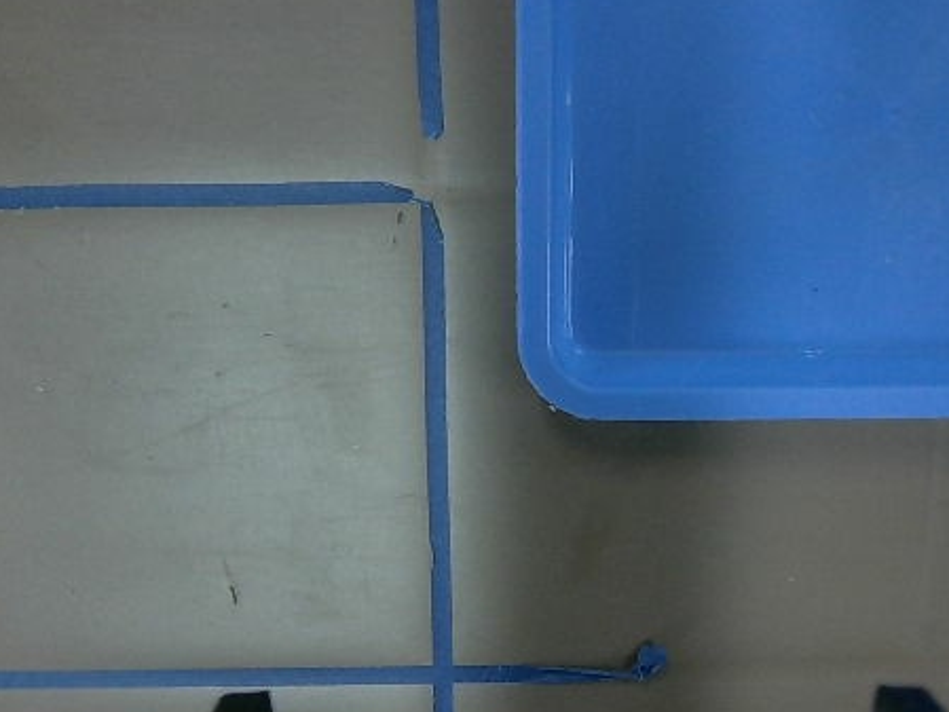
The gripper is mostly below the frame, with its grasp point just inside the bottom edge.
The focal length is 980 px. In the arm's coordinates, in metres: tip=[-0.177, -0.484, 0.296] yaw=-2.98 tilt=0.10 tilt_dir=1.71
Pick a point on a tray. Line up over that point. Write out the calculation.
Tray: pixel (835, 113)
Where the gripper would land: (532, 352)
Error right in the picture: about 0.135 m
Error up in the picture: about 0.102 m
Picture right, in the arm's axes = (cos(yaw), sin(yaw)) = (cos(-2.98), sin(-2.98)) = (-0.987, -0.161)
Picture up, in the arm's axes = (-sin(yaw), cos(yaw)) = (0.161, -0.987)
Move = error right * picture right + error up * picture up = 0.135 * (-0.987, -0.161) + 0.102 * (0.161, -0.987) = (-0.117, -0.122) m
Goal = tip + move = (-0.177, -0.484) + (-0.117, -0.122) = (-0.294, -0.606) m
Length of the move = sqrt((-0.117)^2 + (-0.122)^2) = 0.169 m
Lined up before moving (within 0.02 m)? 0.169 >= 0.02, so no
